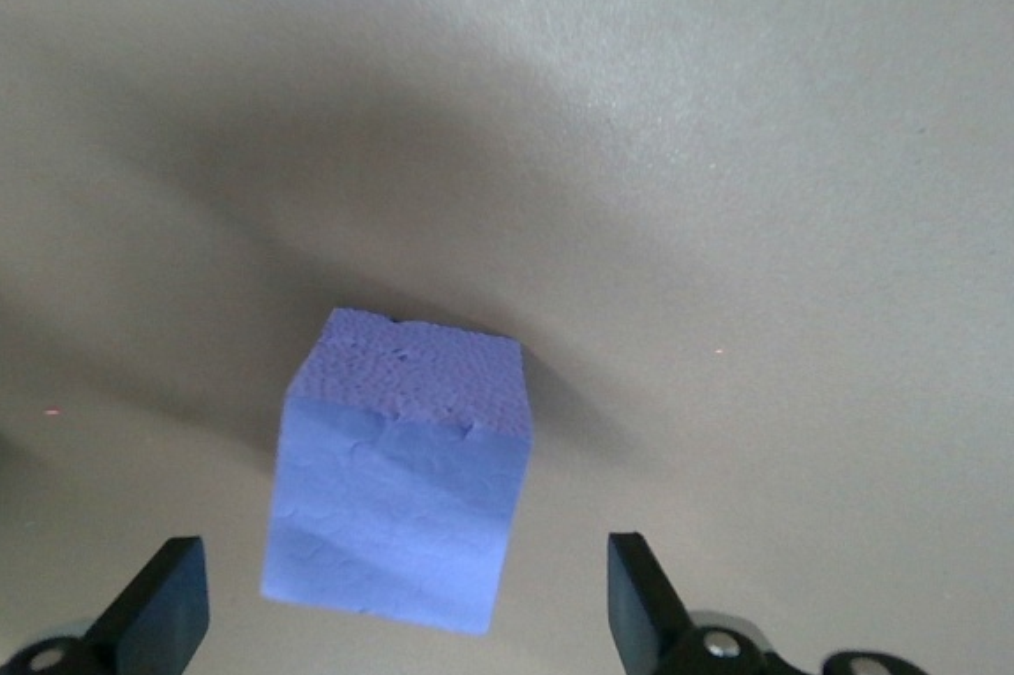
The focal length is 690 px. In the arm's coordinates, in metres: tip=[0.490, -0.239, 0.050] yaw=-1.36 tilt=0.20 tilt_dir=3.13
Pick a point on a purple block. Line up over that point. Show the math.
Purple block: at (401, 471)
Spot straight below the gripper: (409, 543)
Error right in the picture: about -0.001 m
Error up in the picture: about 0.022 m
Picture right, in the arm's axes = (cos(yaw), sin(yaw)) = (cos(-1.36), sin(-1.36)) = (0.209, -0.978)
Picture up, in the arm's axes = (-sin(yaw), cos(yaw)) = (0.978, 0.209)
Move = error right * picture right + error up * picture up = -0.001 * (0.209, -0.978) + 0.022 * (0.978, 0.209) = (0.021, 0.006) m
New position = tip + move = (0.490, -0.239) + (0.021, 0.006) = (0.511, -0.233) m
Length of the move = sqrt(0.021^2 + 0.006^2) = 0.022 m
Already lined up (within 0.02 m)? 0.022 >= 0.02, so no
